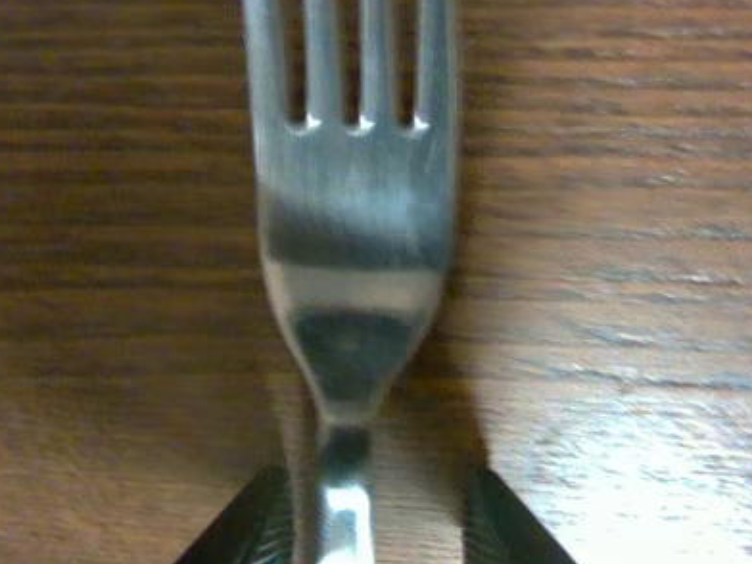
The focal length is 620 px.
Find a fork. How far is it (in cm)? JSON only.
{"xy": [357, 179], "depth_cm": 8.1}
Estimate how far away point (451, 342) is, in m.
0.091
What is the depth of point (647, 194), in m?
0.082
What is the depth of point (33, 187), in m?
0.089
